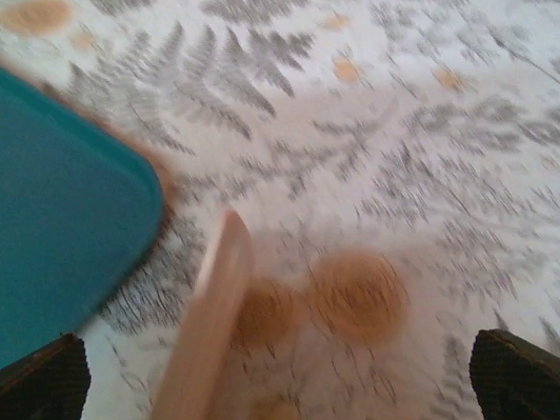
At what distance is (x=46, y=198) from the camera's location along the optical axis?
6.94 inches

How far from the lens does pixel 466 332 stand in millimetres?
156

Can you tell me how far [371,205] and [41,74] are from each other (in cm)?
18.9

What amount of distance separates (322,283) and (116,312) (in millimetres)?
81

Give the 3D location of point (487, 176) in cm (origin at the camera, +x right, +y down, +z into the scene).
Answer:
(9.9, -1.6, 19.6)

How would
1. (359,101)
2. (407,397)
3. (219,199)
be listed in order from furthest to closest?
(359,101) > (219,199) > (407,397)

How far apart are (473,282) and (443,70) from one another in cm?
12.9

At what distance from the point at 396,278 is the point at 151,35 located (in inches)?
7.66

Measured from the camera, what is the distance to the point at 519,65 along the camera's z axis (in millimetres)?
239

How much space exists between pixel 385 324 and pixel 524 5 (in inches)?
9.55

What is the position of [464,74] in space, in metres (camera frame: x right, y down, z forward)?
(0.104, -0.077, 0.234)

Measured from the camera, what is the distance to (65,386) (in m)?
0.084

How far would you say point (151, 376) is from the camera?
143 millimetres

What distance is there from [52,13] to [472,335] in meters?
0.288

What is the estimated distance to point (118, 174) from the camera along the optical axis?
18.4 centimetres

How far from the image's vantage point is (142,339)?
0.492 ft

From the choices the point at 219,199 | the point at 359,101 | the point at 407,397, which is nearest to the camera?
the point at 407,397

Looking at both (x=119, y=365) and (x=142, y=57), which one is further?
(x=142, y=57)

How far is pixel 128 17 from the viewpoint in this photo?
249mm

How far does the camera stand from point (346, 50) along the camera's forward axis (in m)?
0.240

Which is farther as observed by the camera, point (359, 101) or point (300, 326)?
point (359, 101)

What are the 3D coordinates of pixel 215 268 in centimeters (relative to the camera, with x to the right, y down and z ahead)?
(-2.6, 2.4, 16.5)

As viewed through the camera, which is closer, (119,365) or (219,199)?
(119,365)
